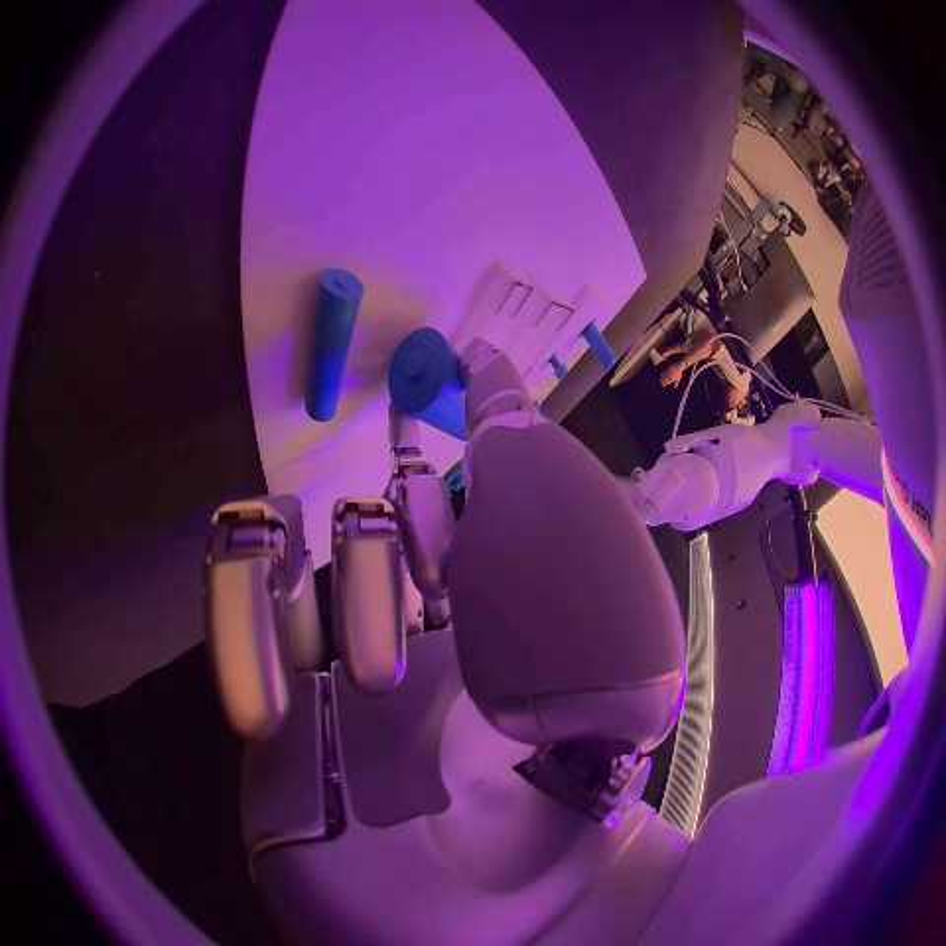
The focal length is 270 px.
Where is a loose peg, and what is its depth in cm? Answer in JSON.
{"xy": [332, 341], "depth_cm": 7.6}
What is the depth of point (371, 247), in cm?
7.4
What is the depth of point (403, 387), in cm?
11.8
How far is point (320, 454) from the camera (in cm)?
14.4
